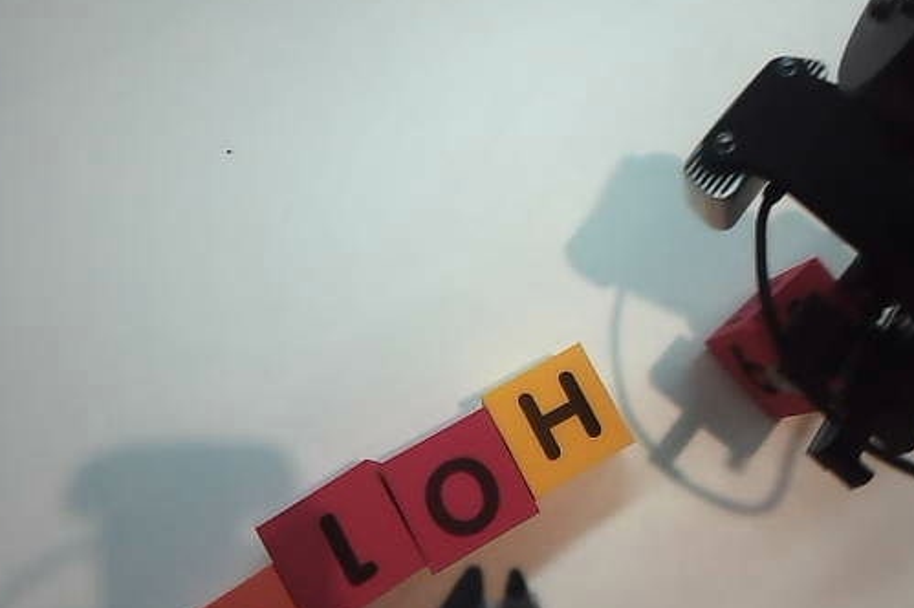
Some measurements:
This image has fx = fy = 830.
Does the width of the red block at (460, 491) exceed 12 cm? True or false?
=> false
